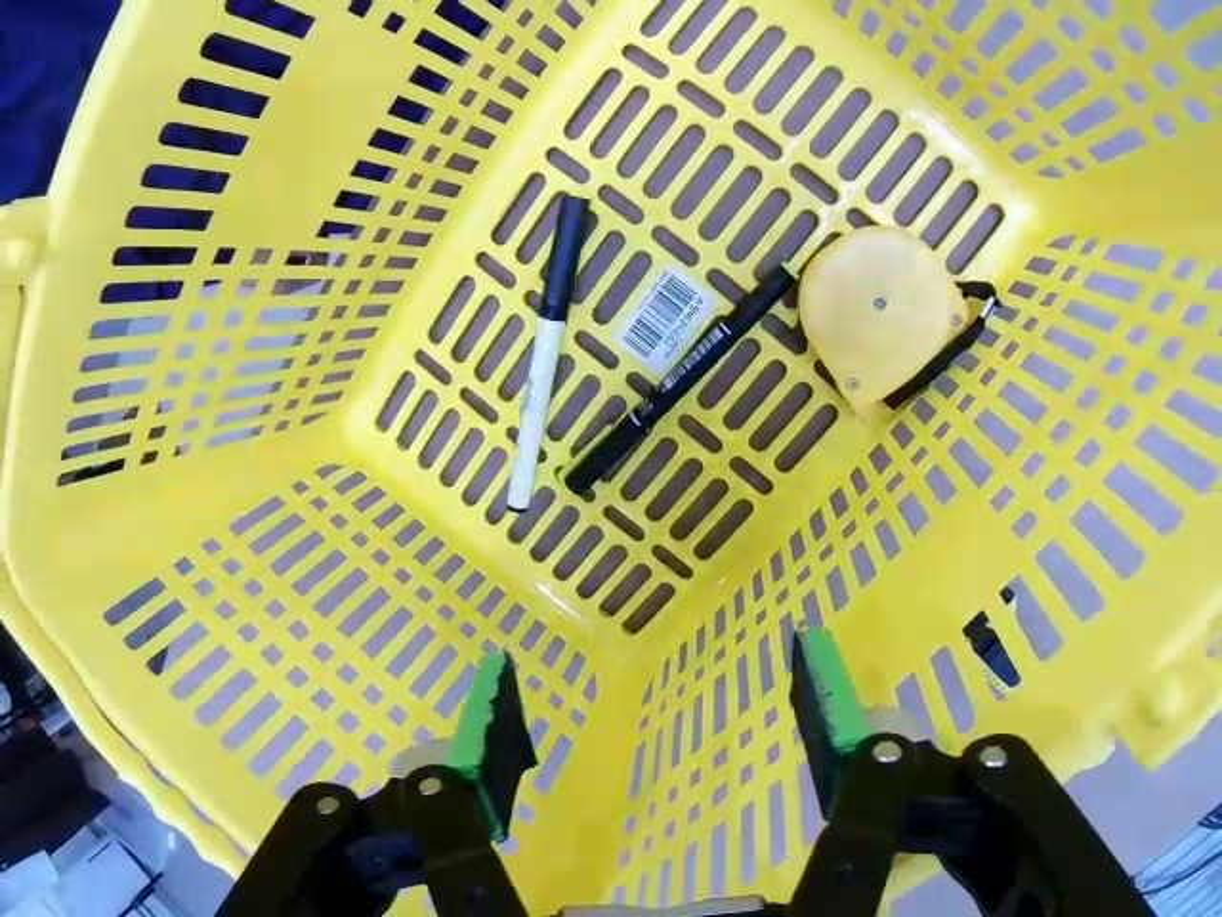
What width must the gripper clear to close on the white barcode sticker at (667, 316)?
I'd say 0.03 m.

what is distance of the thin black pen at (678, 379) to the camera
About 0.27 m.

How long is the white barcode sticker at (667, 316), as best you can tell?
Around 0.04 m long.

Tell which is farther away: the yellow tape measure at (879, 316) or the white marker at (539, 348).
Looks like the white marker.

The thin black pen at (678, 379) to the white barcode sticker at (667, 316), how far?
Close to 0.03 m.

